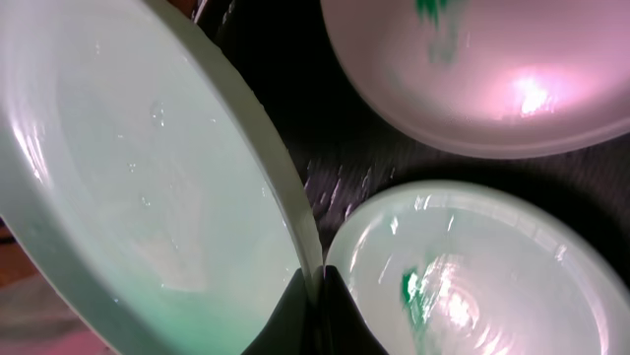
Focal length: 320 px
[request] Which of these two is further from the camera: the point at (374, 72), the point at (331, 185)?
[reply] The point at (331, 185)
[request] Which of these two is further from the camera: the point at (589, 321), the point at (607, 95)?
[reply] The point at (589, 321)
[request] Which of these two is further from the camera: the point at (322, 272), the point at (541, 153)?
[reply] The point at (541, 153)
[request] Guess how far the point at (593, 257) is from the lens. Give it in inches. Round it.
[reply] 6 inches
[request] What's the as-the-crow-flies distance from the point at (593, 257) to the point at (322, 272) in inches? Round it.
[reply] 7 inches
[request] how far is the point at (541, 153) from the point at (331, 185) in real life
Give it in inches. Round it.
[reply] 5 inches
